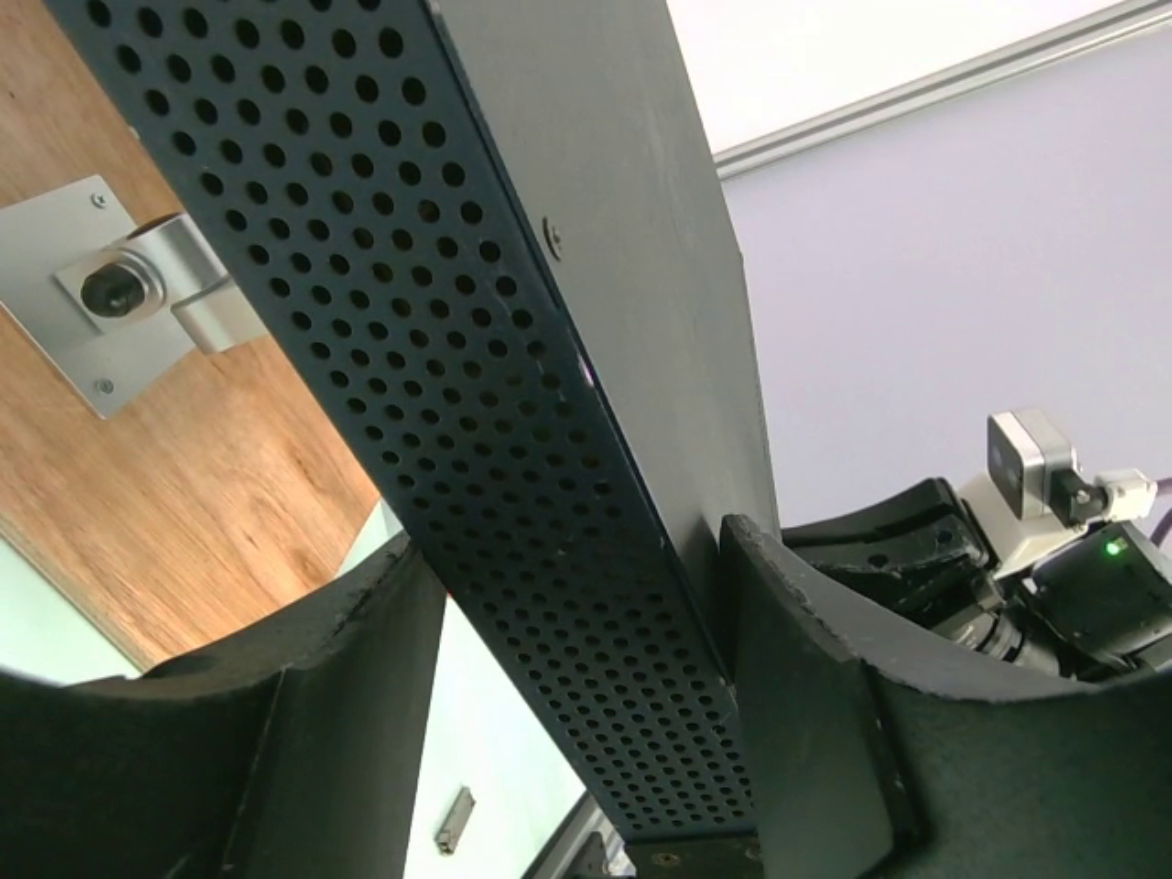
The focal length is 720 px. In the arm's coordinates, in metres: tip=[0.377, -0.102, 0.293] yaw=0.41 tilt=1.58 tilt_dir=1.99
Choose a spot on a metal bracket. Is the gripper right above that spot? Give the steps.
Metal bracket: pixel (112, 297)
Going straight down, the gripper lands at: (583, 529)
Gap right in the image ≈ -0.016 m
Gap up in the image ≈ 0.184 m
Image right, in the arm's axes = (cos(yaw), sin(yaw)) = (cos(0.41), sin(0.41)) = (0.917, 0.399)
Image up, in the arm's axes = (-sin(yaw), cos(yaw)) = (-0.399, 0.917)
Move = gap right * image right + gap up * image up = -0.016 * (0.917, 0.399) + 0.184 * (-0.399, 0.917) = (-0.088, 0.162) m
New position = tip + move = (0.377, -0.102) + (-0.088, 0.162) = (0.289, 0.060) m
Distance to move = sqrt((-0.088)^2 + 0.162^2) = 0.184 m
Lined up (within 0.02 m)? 0.184 >= 0.02, so no
